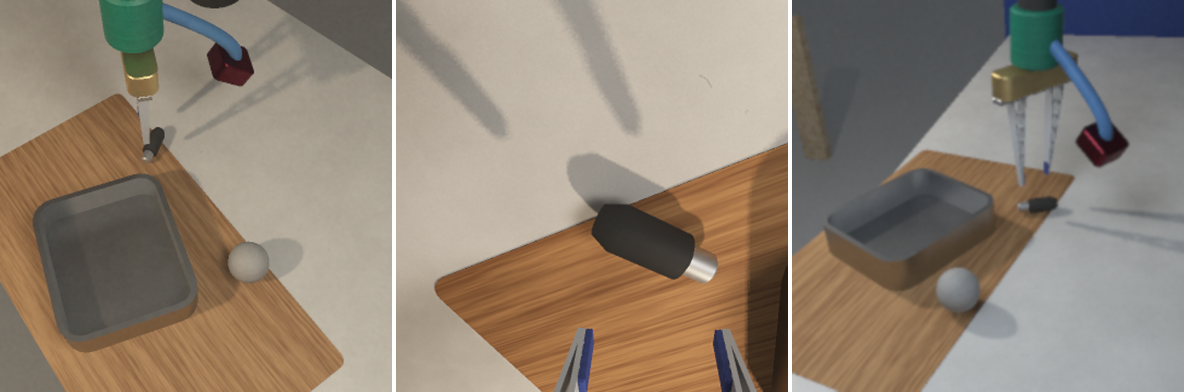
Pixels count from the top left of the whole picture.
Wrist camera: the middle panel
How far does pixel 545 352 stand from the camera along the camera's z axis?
0.182 metres

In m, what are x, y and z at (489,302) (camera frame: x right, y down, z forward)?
(-0.044, 0.047, 0.165)

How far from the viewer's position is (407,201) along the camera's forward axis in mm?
141

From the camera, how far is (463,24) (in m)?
0.105

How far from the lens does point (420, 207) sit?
142 millimetres

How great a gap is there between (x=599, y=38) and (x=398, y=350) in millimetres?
177

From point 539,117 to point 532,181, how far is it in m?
0.024

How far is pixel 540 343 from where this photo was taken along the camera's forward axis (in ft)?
0.586

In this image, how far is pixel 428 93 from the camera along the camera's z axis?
0.386 ft

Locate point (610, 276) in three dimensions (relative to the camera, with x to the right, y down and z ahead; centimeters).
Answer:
(0.8, 3.4, 15.1)

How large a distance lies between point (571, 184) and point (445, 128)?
0.144 ft

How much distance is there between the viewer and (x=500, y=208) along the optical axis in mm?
138

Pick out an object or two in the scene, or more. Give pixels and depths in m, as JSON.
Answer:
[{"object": "plug", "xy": [652, 243], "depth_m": 0.118}]

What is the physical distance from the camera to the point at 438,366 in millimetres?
196
